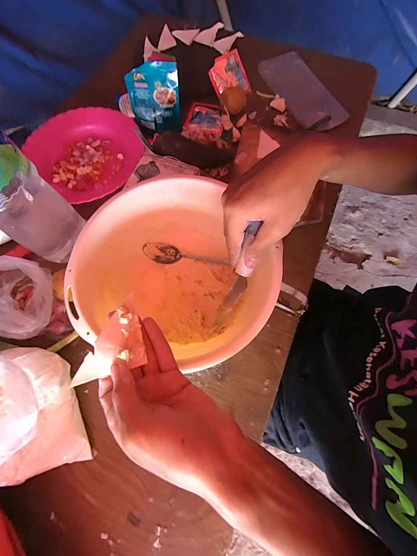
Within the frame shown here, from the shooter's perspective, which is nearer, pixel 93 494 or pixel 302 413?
pixel 93 494

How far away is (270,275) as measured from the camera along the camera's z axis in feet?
0.96

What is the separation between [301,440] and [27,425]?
357 millimetres

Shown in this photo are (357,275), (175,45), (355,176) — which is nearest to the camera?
(355,176)

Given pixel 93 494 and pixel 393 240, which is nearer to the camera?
pixel 93 494

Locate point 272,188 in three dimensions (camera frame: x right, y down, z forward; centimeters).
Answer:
(5.9, -8.3, 22.0)

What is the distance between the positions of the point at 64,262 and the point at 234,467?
363 millimetres

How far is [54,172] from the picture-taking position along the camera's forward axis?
0.47 m

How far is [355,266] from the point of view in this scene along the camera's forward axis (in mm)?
1179

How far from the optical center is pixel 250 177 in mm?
235

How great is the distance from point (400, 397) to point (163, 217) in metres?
0.34

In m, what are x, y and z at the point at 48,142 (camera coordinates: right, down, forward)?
(-0.307, -0.264, 0.476)

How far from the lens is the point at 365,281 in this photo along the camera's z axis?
1.15 m

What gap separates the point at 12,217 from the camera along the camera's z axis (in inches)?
11.24

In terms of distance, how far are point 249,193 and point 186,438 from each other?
202mm

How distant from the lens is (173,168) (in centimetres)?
40.6

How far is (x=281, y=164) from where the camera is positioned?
8.72 inches

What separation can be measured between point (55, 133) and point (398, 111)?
172.7 cm

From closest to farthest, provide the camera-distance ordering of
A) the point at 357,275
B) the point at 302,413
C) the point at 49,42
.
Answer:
the point at 302,413 < the point at 49,42 < the point at 357,275

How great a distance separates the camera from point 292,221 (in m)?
0.24

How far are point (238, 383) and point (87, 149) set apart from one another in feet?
1.60

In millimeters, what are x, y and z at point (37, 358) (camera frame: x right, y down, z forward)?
(-202, 93, 311)

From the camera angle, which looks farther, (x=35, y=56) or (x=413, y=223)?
(x=413, y=223)
